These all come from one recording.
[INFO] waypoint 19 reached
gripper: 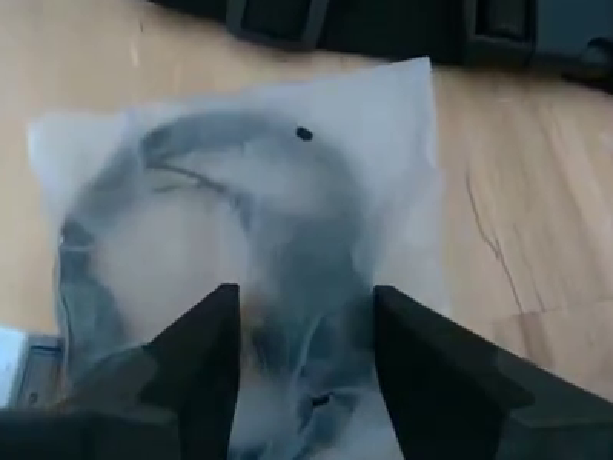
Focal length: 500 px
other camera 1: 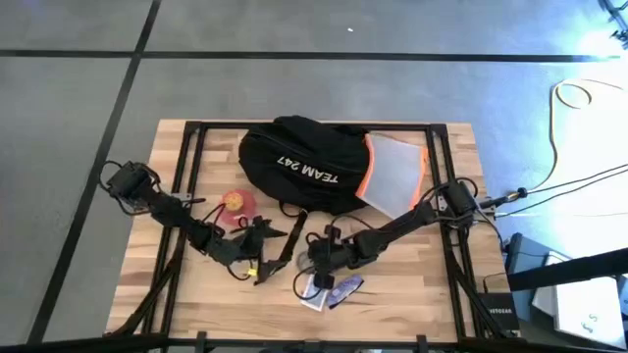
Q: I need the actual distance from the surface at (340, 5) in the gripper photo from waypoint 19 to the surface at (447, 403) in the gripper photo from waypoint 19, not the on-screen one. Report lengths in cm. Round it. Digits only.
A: 9
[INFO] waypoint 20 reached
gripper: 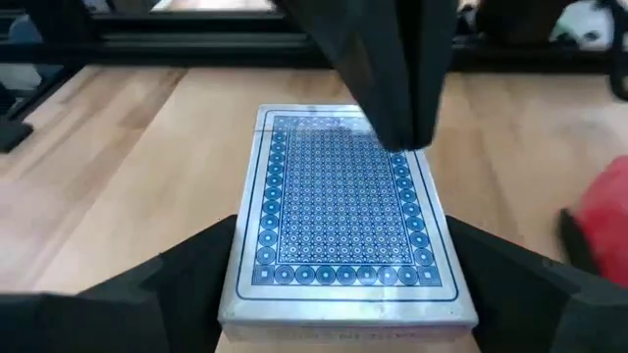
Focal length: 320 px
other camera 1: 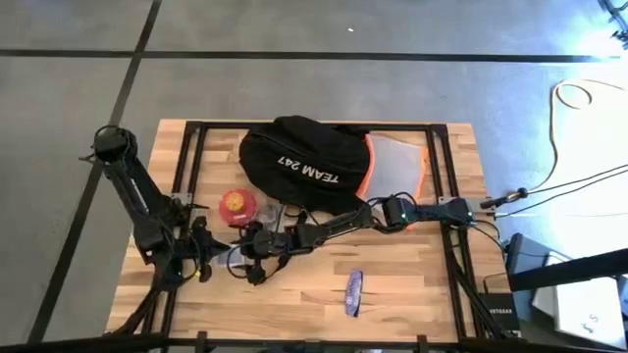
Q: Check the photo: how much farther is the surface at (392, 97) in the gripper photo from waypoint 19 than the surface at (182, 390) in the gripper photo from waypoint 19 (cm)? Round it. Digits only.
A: 6
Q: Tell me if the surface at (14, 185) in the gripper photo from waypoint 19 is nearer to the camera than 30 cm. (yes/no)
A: yes
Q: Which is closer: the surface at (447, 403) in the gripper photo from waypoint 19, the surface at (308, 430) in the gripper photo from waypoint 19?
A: surface at (447, 403) in the gripper photo from waypoint 19
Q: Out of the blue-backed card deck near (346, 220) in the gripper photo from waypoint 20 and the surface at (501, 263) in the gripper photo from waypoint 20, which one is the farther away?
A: blue-backed card deck near (346, 220) in the gripper photo from waypoint 20
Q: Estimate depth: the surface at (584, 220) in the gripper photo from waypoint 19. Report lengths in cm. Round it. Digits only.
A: 11
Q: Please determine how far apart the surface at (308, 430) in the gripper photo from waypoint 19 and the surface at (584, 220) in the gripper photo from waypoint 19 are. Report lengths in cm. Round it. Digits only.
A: 8
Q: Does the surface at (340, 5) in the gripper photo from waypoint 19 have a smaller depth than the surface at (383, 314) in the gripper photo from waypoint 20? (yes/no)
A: no
